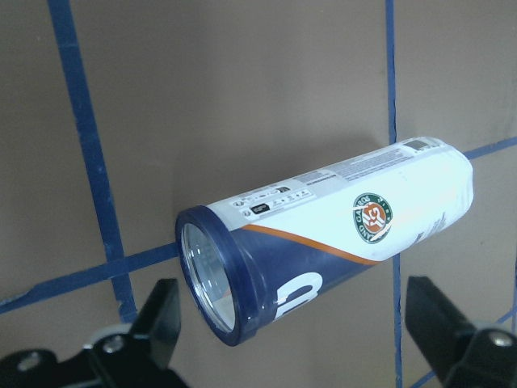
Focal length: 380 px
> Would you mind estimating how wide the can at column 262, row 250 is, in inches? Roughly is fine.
3 inches
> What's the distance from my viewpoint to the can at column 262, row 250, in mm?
184 millimeters
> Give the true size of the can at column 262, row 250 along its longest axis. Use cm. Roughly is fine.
21 centimeters
